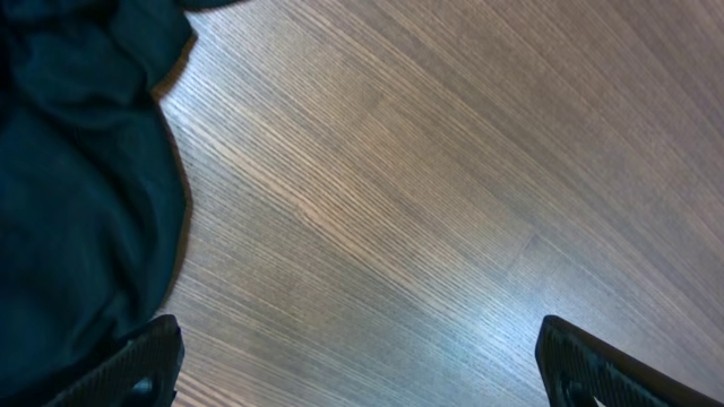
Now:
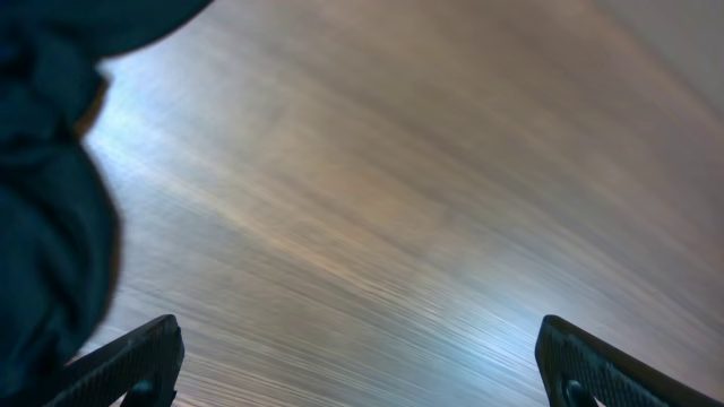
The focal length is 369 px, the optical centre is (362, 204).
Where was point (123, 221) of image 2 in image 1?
[192, 201]
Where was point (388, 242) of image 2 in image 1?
[467, 260]
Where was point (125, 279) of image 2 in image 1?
[187, 268]
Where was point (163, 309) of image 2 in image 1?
[224, 304]
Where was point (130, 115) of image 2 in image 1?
[213, 83]
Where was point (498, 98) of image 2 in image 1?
[610, 114]
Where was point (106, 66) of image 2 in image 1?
[193, 21]
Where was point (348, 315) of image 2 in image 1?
[414, 333]
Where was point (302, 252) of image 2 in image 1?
[377, 260]
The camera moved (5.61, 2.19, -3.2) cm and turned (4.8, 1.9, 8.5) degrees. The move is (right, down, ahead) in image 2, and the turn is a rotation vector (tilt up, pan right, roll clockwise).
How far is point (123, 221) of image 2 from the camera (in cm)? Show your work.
Match in image 1: (192, 201)
Lens distortion: small
Corrected for the turn = (192, 201) rotated by (-4.8, -1.9, -8.5) degrees = (180, 259)
Shift in x = 180 - 123 = 57 px
Pixels from centre = 180 - 362 = -182 px
Depth = (focal length · move right - pixels from centre · move ahead) / shift = (369 · 5.61 - (-182) · (-3.2)) / 57 = (2070.09 - 582.4) / 57 = 1487.69 / 57 = 26.1 cm
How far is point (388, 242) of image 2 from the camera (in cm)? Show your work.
Match in image 1: (467, 260)
Lens distortion: small
Corrected for the turn = (467, 260) rotated by (-4.8, -1.9, -8.5) degrees = (465, 276)
Shift in x = 465 - 388 = 77 px
Pixels from centre = 465 - 362 = 103 px
Depth = (focal length · move right - pixels from centre · move ahead) / shift = (369 · 5.61 - 103 · (-3.2)) / 77 = (2070.09 - (-329.6)) / 77 = 2399.69 / 77 = 31.2 cm
